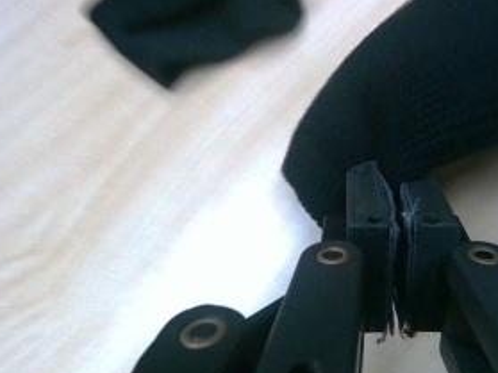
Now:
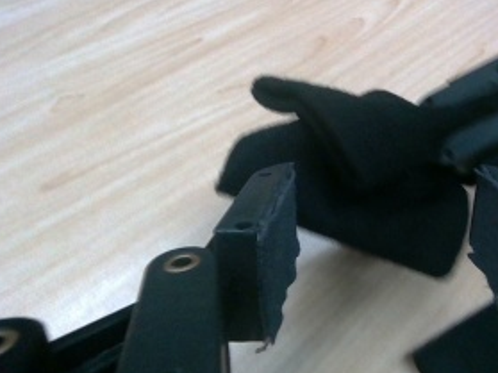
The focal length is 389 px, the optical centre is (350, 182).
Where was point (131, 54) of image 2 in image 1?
out of view
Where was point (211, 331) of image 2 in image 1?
on the gripper
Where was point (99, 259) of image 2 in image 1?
[115, 91]
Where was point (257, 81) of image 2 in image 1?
moved
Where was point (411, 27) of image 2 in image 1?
out of view
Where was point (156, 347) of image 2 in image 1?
on the gripper
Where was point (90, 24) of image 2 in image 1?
out of view
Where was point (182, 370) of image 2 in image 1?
on the gripper
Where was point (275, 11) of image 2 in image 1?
out of view
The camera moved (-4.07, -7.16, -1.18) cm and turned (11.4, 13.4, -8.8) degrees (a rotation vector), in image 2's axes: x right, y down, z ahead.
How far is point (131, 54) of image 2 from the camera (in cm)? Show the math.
In image 1: out of view, so can't triangulate
Depth: about 28.3 cm
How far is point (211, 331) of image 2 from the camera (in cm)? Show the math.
In image 1: it moves with the camera, so can't triangulate
Depth: about 5.5 cm
